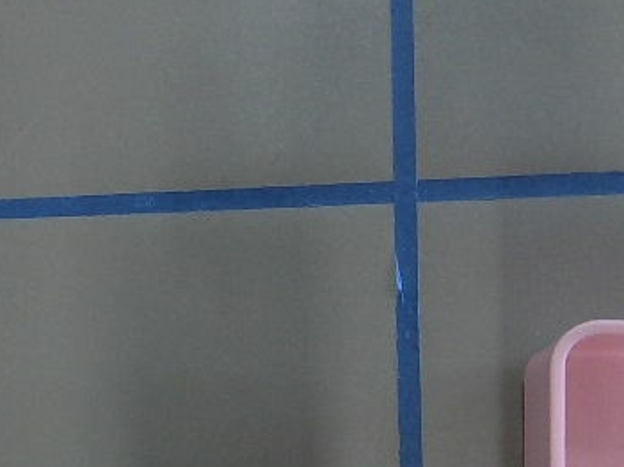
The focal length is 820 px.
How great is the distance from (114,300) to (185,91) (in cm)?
10.5

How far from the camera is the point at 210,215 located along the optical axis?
38.2cm

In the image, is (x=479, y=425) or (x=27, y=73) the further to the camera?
(x=27, y=73)

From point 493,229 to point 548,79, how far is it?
0.230ft

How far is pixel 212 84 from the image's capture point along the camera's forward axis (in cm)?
39.0

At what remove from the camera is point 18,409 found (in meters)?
0.38

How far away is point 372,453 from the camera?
363 mm

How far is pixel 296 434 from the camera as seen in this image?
36.7cm

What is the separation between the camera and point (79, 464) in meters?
0.37

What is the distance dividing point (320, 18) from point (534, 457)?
0.700 ft

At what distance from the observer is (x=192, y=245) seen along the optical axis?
381 mm

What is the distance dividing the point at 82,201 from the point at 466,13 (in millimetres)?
196

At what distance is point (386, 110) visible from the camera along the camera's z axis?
1.254 feet

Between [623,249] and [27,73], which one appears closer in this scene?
[623,249]

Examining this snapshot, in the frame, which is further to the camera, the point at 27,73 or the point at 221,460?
the point at 27,73

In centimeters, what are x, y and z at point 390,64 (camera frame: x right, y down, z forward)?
(3.5, -7.6, 38.5)

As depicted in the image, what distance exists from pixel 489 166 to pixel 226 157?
118 millimetres

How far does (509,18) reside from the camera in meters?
0.38

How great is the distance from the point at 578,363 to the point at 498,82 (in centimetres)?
12.7

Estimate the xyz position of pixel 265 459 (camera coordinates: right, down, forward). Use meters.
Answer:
(-0.021, 0.102, 0.366)

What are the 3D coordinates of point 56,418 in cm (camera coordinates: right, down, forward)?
(-12.1, 8.8, 37.6)
